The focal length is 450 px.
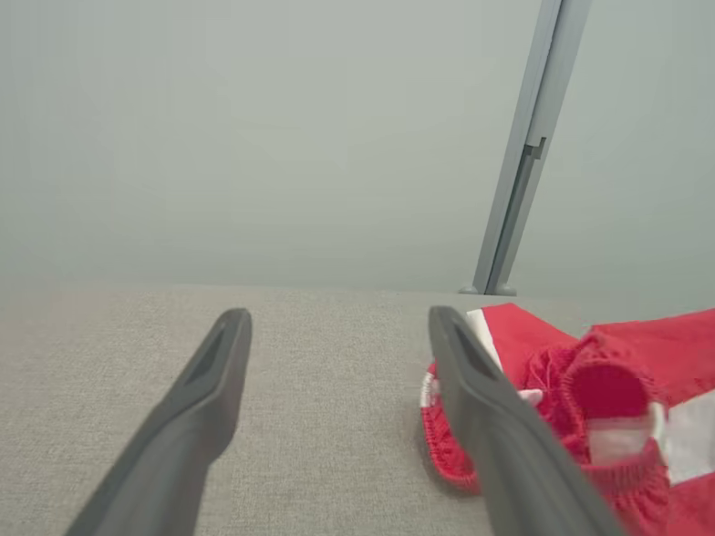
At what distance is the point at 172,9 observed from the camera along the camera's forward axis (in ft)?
1.852

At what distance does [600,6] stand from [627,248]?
1.317 feet

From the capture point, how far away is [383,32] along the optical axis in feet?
2.010

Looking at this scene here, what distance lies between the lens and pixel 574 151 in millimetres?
728

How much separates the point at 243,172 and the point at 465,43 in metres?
0.361

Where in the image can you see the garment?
(675, 424)

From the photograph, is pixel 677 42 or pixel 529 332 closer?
pixel 529 332

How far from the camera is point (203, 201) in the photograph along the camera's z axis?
0.669m

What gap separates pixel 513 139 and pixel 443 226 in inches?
6.64

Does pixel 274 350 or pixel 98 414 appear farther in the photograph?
pixel 274 350

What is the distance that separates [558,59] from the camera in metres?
0.667

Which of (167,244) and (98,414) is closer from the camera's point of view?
(98,414)

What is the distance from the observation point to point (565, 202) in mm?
764

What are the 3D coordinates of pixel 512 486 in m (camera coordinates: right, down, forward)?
(0.022, 0.031, 0.063)

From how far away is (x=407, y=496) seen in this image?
0.749 ft

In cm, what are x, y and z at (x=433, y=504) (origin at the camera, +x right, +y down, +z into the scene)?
(3.9, 12.2, 22.6)

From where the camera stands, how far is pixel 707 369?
0.260 metres

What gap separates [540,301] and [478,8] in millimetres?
409
